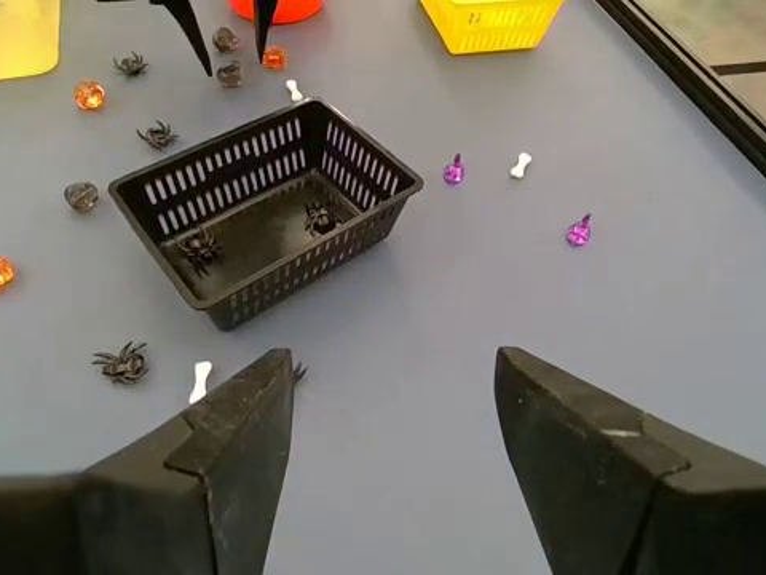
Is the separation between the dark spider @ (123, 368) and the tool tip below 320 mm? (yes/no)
Yes
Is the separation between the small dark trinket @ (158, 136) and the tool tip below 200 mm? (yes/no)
No
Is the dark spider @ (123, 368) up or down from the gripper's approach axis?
Down
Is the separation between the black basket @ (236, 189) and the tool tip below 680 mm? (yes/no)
Yes
